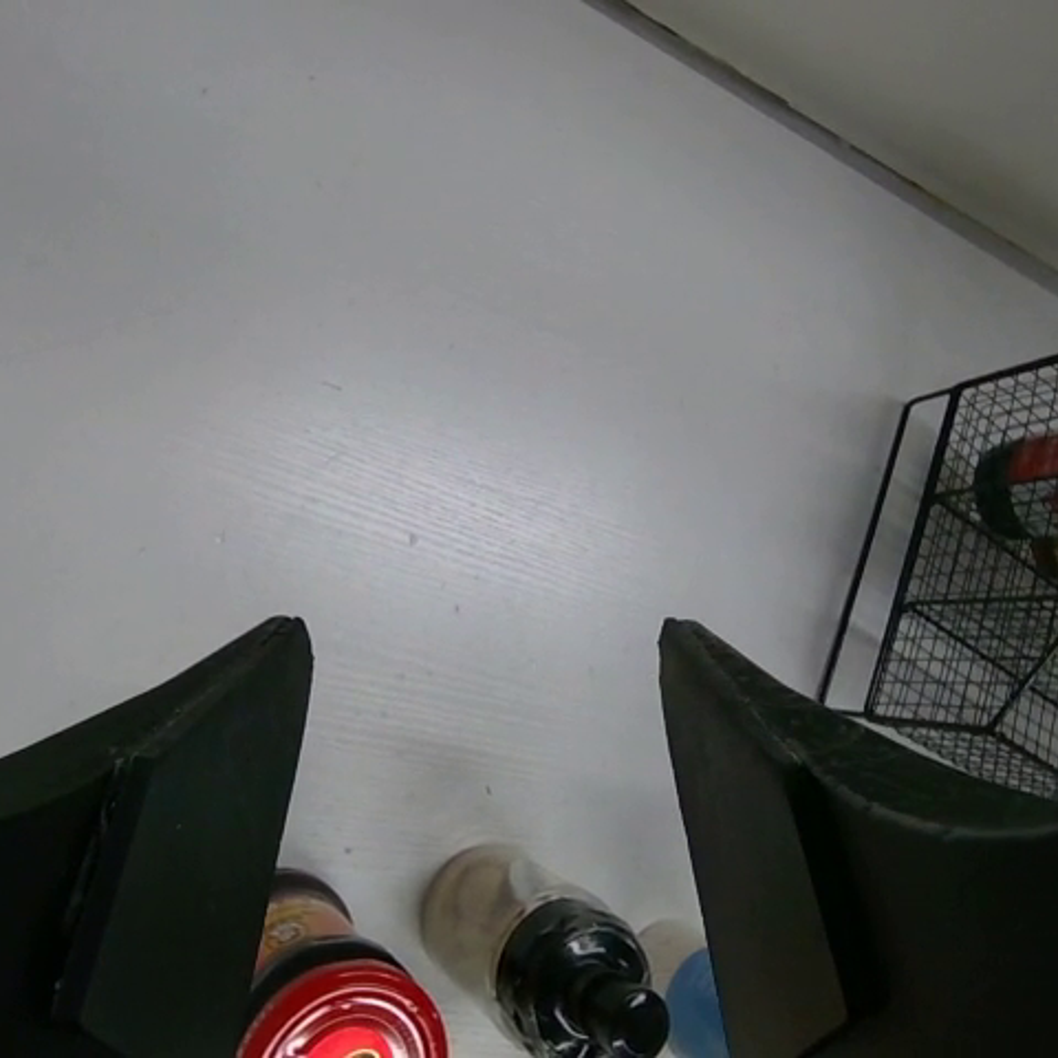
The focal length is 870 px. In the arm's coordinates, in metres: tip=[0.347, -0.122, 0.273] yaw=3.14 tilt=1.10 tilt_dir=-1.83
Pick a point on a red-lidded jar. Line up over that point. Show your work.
Red-lidded jar: at (342, 1015)
Where the gripper would land: (249, 657)
Gap right in the image: about 0.010 m
Gap up in the image: about -0.106 m
Image right, in the arm's axes = (cos(yaw), sin(yaw)) = (cos(3.14), sin(3.14)) = (-1.000, 0.002)
Image up, in the arm's axes = (-sin(yaw), cos(yaw)) = (-0.002, -1.000)
Move = gap right * image right + gap up * image up = 0.010 * (-1.000, 0.002) + (-0.106) * (-0.002, -1.000) = (-0.010, 0.106) m
Target = tip + move = (0.347, -0.122) + (-0.010, 0.106) = (0.337, -0.016) m
Length of the move = sqrt((-0.010)^2 + 0.106^2) = 0.106 m
Lined up before moving (within 0.02 m)? 0.106 >= 0.02, so no
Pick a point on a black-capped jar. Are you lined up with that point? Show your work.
Black-capped jar: at (567, 979)
Where the gripper would land: (249, 657)
Gap right in the image: about 0.099 m
Gap up in the image: about -0.117 m
Image right, in the arm's axes = (cos(yaw), sin(yaw)) = (cos(3.14), sin(3.14)) = (-1.000, 0.002)
Image up, in the arm's axes = (-sin(yaw), cos(yaw)) = (-0.002, -1.000)
Move = gap right * image right + gap up * image up = 0.099 * (-1.000, 0.002) + (-0.117) * (-0.002, -1.000) = (-0.099, 0.117) m
Target = tip + move = (0.347, -0.122) + (-0.099, 0.117) = (0.248, -0.005) m
Length of the move = sqrt((-0.099)^2 + 0.117^2) = 0.153 m
Lined up (within 0.02 m)? 0.153 >= 0.02, so no
